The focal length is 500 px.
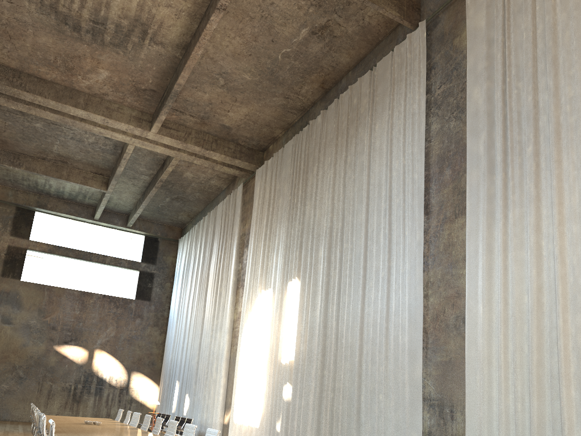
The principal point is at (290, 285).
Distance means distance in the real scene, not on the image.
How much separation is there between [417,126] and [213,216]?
37.8 feet

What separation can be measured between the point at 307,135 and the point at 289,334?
5.28 metres

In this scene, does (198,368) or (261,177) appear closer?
(261,177)

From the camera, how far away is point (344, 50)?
11.4 metres

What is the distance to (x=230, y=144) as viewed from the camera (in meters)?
15.7

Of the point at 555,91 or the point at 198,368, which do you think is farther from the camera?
the point at 198,368

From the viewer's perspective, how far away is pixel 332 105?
12174 mm

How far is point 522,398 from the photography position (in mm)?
6183

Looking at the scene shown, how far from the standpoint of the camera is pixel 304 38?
11125 millimetres

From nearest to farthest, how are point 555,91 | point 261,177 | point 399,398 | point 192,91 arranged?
point 555,91
point 399,398
point 192,91
point 261,177

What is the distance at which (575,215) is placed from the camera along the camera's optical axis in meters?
6.02

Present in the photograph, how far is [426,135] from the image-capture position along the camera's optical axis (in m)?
9.05

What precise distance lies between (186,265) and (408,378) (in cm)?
1506

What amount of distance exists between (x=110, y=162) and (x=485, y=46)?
13806 millimetres

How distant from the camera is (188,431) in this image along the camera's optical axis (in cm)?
725

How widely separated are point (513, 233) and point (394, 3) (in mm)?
5590

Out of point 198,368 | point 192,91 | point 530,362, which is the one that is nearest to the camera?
point 530,362

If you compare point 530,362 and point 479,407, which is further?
point 479,407

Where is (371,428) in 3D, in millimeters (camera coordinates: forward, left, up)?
(8634, -1410, -2482)

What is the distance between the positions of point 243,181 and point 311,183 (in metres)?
5.64

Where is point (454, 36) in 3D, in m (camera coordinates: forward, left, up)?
(8.85, -2.92, 4.43)

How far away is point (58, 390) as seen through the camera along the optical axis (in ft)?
67.8

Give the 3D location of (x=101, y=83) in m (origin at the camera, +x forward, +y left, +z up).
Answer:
(13.33, 5.04, 5.39)
